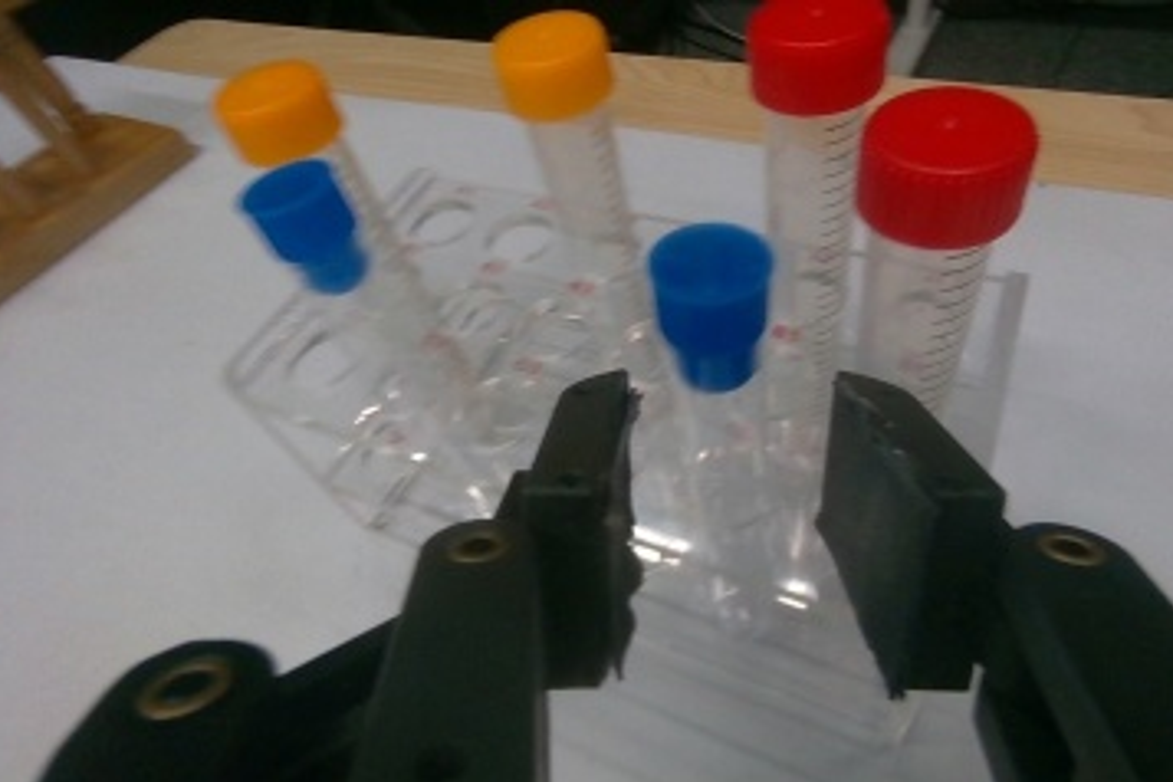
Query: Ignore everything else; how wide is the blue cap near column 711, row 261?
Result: 1.4 cm
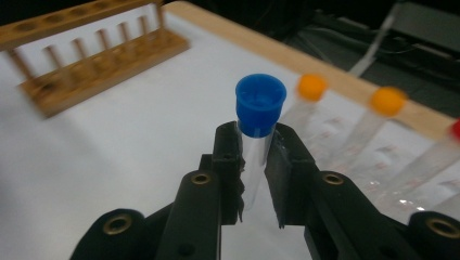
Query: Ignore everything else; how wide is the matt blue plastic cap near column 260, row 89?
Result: 1.2 cm
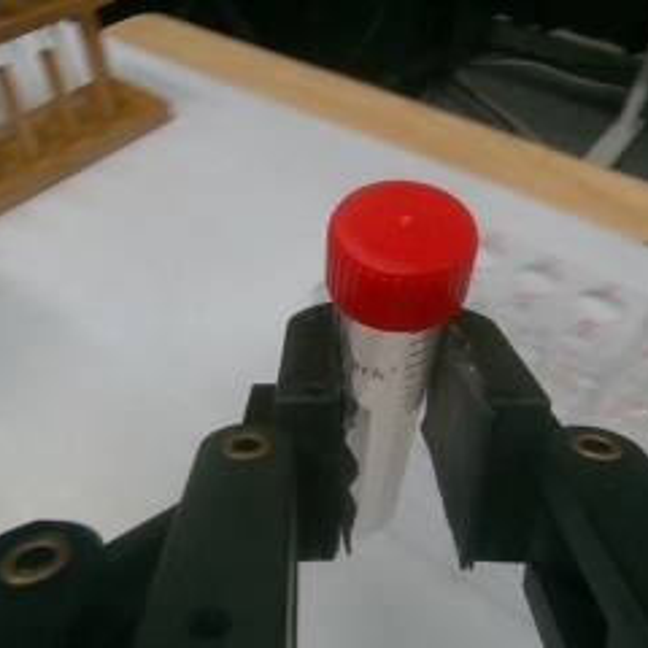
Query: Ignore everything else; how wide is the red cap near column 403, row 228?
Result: 1.8 cm
